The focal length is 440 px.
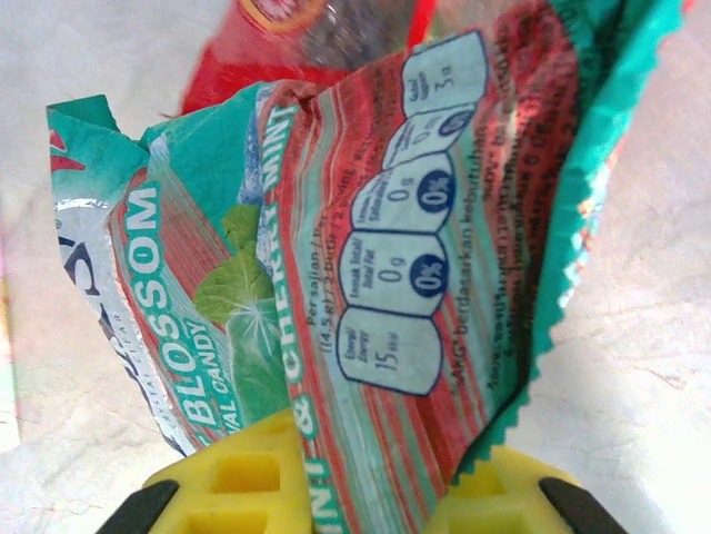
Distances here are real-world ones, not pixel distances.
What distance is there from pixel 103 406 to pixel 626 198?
0.35 meters

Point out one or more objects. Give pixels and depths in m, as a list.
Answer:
- red packet (322, 28): 0.174 m
- teal-and-white packet (379, 256): 0.056 m

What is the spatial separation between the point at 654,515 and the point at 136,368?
9.04 inches

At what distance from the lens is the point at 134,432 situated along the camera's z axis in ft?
0.99

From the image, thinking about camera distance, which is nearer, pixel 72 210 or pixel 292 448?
pixel 292 448

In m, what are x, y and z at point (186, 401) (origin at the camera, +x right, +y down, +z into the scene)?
(-0.041, 0.033, 0.109)

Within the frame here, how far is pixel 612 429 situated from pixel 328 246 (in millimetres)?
205

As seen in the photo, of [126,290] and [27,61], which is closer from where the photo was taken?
[126,290]

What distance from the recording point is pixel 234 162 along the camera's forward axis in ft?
0.28

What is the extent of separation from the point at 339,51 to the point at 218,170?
11.7 centimetres

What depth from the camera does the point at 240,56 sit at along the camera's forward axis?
0.17 meters

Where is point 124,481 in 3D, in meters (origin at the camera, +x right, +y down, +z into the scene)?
(-0.160, 0.151, 0.307)

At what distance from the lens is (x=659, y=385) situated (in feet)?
0.64

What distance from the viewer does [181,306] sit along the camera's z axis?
0.09 m

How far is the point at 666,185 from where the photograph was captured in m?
0.19

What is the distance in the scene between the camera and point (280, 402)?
9.4 centimetres

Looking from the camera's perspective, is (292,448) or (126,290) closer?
(292,448)

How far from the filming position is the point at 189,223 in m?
0.09
